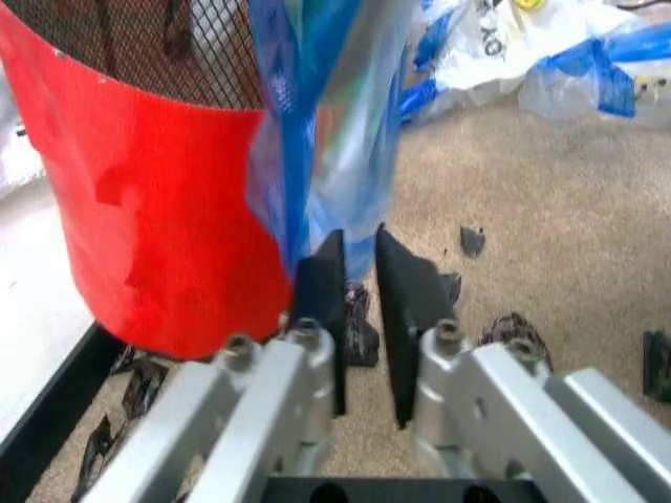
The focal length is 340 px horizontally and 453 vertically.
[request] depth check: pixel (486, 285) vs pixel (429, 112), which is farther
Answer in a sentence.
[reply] Depth comparison of pixel (486, 285) and pixel (429, 112): the farther is pixel (429, 112).
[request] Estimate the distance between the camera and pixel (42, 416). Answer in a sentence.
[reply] In this image, the depth of pixel (42, 416) is roughly 0.343 m.
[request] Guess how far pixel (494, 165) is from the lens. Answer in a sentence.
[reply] The distance from the camera to pixel (494, 165) is 0.508 m.
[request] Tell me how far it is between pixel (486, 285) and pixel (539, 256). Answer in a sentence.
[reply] The vector from pixel (486, 285) to pixel (539, 256) has a length of 0.068 m.
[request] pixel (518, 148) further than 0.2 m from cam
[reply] Yes
